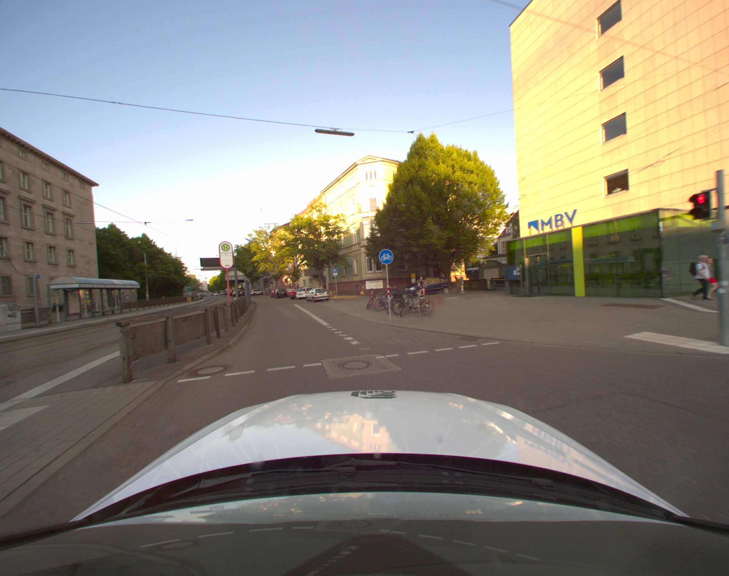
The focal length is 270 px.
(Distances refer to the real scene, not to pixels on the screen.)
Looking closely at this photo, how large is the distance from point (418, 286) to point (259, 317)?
1158cm

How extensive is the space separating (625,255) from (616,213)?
9.09ft

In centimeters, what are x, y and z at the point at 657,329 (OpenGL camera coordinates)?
(754, -106, -693)

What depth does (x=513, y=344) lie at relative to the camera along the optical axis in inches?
263

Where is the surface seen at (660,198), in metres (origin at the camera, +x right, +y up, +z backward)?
(16.19, 4.81, -14.64)

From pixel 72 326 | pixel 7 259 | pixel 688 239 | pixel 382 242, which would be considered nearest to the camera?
pixel 688 239

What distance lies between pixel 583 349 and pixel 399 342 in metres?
4.12

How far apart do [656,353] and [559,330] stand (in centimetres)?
222

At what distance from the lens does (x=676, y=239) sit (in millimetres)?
14379

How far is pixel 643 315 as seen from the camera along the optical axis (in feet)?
28.1

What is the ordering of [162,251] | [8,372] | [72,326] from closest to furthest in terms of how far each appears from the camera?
[8,372]
[72,326]
[162,251]

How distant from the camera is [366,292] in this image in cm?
3209

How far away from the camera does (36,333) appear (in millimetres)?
14187

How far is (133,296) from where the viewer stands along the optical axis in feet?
186

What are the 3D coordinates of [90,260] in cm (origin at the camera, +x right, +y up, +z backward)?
(-4303, 419, -4399)

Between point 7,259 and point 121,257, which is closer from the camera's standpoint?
point 7,259

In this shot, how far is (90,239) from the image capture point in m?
44.3

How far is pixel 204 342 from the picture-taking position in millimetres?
8237

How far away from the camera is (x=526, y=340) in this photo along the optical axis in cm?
692

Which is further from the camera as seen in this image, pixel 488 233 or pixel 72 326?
pixel 488 233

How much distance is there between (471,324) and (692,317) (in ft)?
20.3

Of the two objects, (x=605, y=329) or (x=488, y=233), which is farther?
(x=488, y=233)

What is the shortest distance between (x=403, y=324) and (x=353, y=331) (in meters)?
2.03
